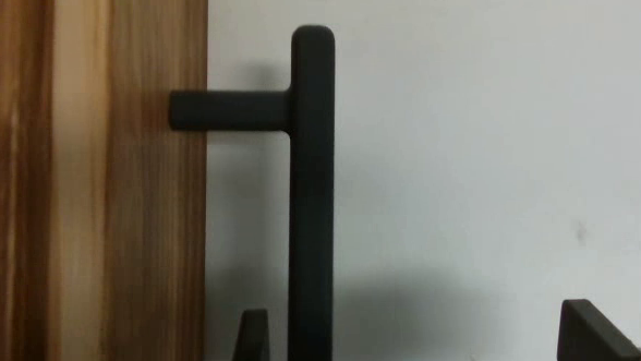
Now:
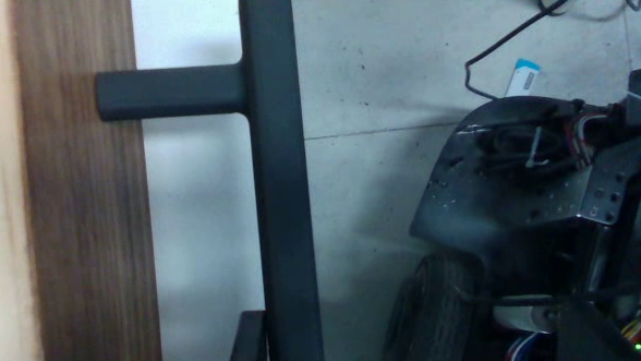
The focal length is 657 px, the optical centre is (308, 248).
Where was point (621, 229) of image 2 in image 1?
out of view
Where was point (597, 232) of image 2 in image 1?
out of view
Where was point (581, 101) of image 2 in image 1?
out of view
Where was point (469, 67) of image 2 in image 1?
out of view
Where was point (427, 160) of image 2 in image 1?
out of view
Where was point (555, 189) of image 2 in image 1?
out of view
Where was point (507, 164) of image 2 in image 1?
out of view
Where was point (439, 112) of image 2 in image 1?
out of view
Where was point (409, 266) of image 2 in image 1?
out of view
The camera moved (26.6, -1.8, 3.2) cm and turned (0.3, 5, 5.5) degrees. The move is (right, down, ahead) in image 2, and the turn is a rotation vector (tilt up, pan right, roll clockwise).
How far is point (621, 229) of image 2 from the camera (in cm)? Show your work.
Match in image 1: out of view, so can't triangulate
Estimated depth ≈ 49.1 cm
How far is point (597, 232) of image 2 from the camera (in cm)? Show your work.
Match in image 1: out of view, so can't triangulate
Estimated depth ≈ 50.0 cm
